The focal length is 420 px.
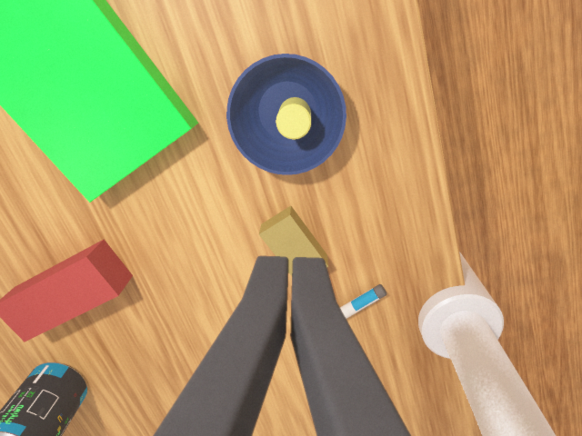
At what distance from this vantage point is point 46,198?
0.446 meters

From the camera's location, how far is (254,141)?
397 millimetres

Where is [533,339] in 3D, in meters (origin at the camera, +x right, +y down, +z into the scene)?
(0.752, 0.377, 1.306)

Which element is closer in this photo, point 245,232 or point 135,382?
point 245,232

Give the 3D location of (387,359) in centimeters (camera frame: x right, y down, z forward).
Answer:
(11.9, 17.3, 51.6)

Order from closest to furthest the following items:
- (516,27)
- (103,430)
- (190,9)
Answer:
(190,9), (103,430), (516,27)

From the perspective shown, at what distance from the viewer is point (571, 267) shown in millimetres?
1202

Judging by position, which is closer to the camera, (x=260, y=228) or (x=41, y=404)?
(x=260, y=228)

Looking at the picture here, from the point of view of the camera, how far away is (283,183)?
1.409 feet

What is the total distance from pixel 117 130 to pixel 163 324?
0.243 m

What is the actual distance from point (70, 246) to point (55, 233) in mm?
20

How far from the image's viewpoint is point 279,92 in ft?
1.279

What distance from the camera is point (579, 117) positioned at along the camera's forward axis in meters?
1.035

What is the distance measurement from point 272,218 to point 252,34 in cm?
17.8

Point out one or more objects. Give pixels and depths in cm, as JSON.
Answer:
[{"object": "cylinder", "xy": [294, 118], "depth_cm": 35.6}, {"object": "can", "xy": [44, 401], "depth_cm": 48.2}, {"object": "box", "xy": [85, 90], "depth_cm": 37.0}, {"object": "bowl", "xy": [264, 104], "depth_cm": 39.5}, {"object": "block", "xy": [290, 237], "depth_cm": 42.5}, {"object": "marker", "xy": [364, 301], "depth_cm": 46.8}]

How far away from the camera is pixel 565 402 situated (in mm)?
1406

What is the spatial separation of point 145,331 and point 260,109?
306 mm

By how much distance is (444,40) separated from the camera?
0.976 metres
